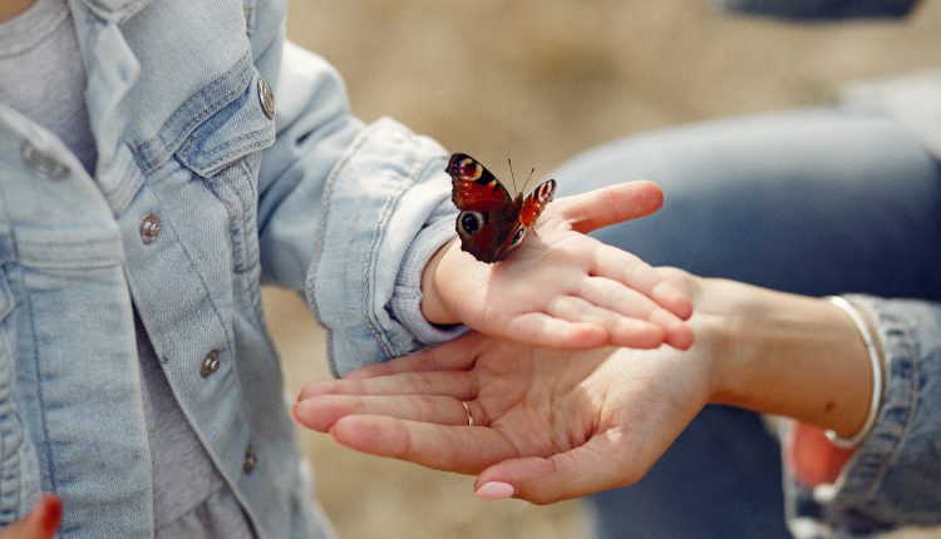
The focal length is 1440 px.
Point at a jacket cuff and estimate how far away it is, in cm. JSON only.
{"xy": [373, 240], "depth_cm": 56.9}
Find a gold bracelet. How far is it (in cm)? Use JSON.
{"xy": [875, 376], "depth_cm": 62.3}
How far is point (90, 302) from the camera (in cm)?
50.5
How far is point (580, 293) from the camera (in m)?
0.52
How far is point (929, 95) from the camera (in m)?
0.74
